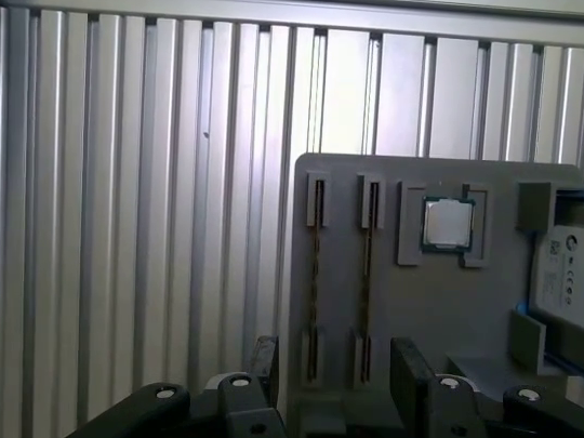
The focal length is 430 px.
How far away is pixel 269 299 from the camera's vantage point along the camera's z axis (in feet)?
1.02

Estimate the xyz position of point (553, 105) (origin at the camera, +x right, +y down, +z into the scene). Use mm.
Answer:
(189, -82, 301)

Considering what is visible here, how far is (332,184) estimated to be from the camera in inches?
11.72

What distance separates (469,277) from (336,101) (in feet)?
0.52

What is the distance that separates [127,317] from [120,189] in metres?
0.09

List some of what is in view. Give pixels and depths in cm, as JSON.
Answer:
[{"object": "processor chip", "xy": [447, 224], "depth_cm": 28.8}, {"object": "grey holder", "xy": [412, 310], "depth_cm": 30.4}]

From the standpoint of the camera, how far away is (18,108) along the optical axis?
301 mm

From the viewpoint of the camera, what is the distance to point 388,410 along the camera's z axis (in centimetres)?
31.0

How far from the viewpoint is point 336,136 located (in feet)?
0.99

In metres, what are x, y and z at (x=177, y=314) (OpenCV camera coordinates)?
(-0.082, 0.069, 0.311)

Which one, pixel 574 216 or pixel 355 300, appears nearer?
pixel 574 216

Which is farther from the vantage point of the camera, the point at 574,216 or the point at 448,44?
the point at 448,44

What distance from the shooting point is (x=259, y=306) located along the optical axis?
0.31 metres

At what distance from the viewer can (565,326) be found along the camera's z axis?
0.854ft

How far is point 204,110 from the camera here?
0.30 m

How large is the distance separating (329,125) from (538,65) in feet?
0.52

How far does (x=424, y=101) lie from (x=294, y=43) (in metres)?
0.10
